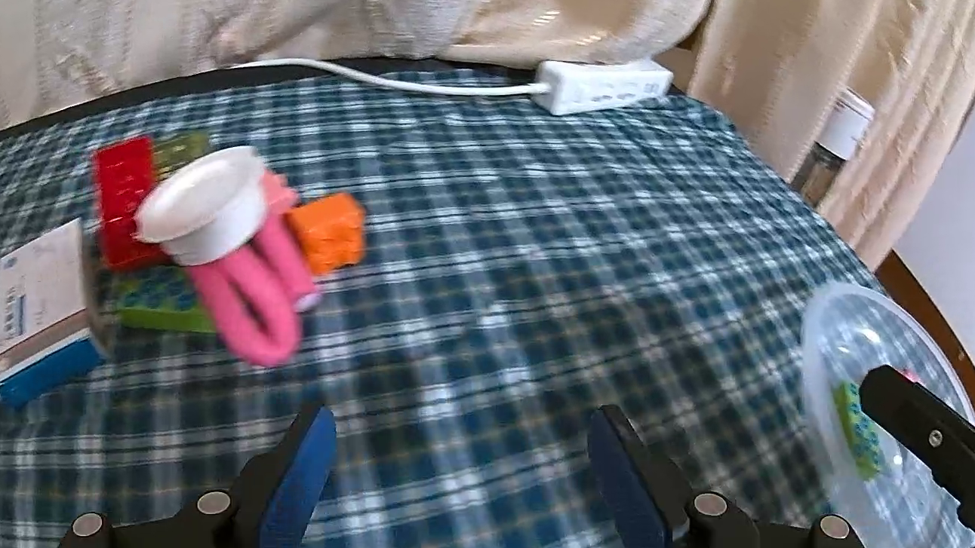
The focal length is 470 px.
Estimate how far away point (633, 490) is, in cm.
8.1
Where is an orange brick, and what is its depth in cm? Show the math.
Position in the image: (329, 228)
Endpoints: (319, 199), (342, 266)
Size in pixels = √((342 − 319)² + (266 − 199)²) = 71 px
Actual size ≈ 3.5 cm
Distance from the camera = focal length × actual size / size in pixels = 470 × 3.5 / 71 = 23.2 cm
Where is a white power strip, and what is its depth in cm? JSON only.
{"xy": [576, 88], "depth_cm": 38.9}
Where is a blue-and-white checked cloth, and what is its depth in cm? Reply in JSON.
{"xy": [547, 268], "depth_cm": 25.6}
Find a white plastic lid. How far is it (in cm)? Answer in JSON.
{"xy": [853, 329], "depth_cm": 26.4}
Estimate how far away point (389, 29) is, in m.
0.373
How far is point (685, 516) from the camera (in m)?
0.069
